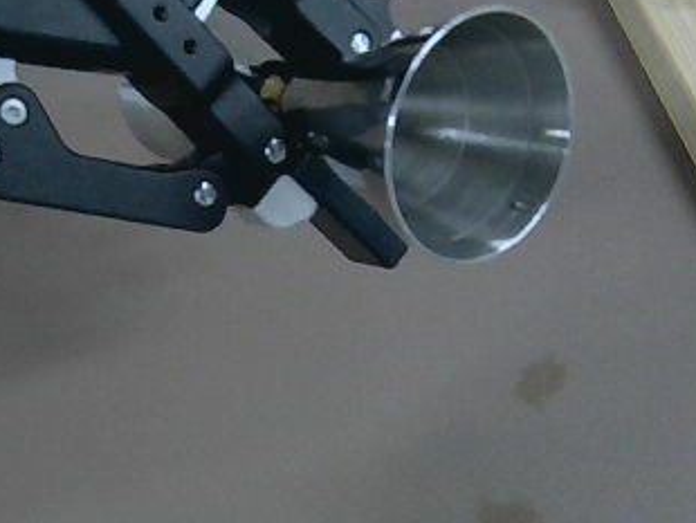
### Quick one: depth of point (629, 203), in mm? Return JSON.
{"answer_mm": 396}

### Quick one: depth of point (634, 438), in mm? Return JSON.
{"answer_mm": 359}

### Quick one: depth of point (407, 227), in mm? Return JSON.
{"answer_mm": 220}

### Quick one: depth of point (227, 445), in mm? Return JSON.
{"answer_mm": 342}

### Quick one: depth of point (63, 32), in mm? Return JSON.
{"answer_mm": 188}

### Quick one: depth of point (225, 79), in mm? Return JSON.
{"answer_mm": 202}

